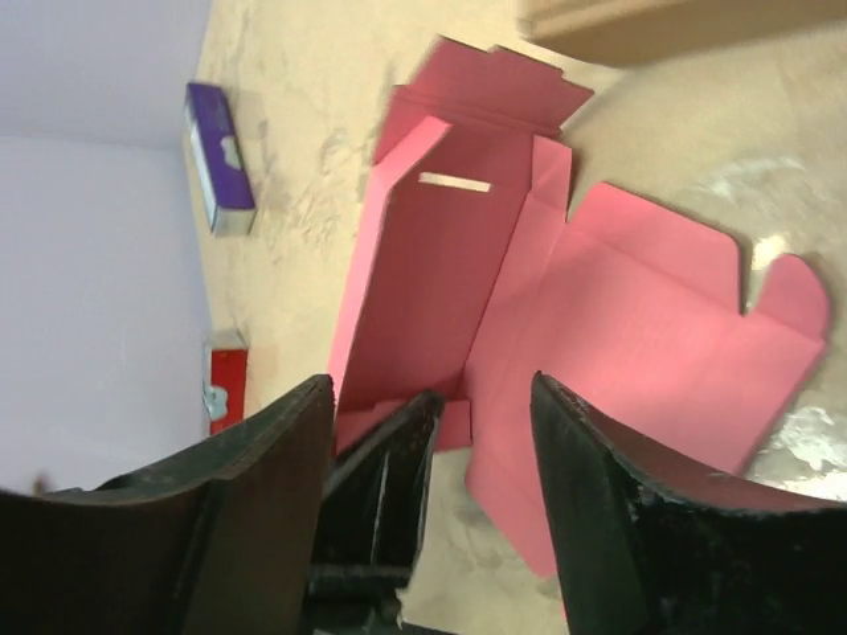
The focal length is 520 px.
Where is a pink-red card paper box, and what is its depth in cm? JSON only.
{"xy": [474, 291], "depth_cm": 23.8}
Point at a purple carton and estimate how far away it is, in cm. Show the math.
Position in the image: (225, 184)
Edge pixels: (195, 164), (240, 152)
Size in pixels = √((240 − 195)² + (164 − 152)²) = 47 px
Actual size ≈ 5.0 cm
Depth = focal length × actual size ÷ size in pixels = 520 × 5.0 ÷ 47 = 55.3 cm
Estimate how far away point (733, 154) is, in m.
0.16
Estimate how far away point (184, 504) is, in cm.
6.4
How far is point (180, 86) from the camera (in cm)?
75.0
